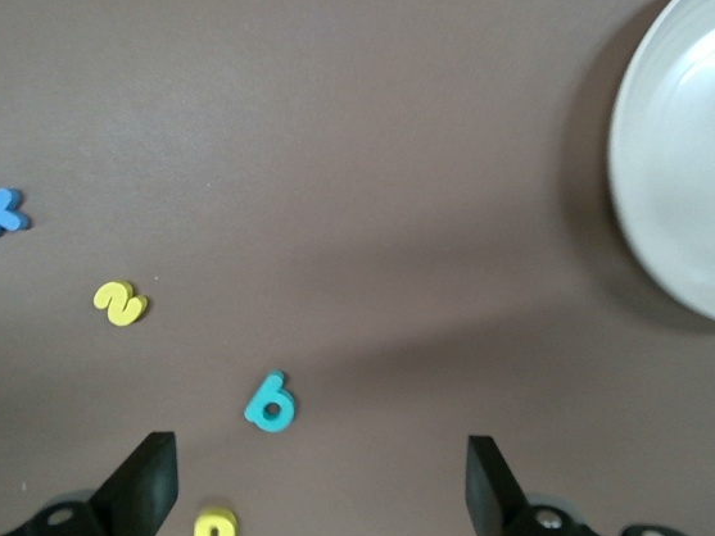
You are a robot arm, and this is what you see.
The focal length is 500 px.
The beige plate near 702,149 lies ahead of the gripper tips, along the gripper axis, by 12 cm.
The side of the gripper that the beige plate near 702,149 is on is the right.
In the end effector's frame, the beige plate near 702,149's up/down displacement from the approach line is 11 cm up.
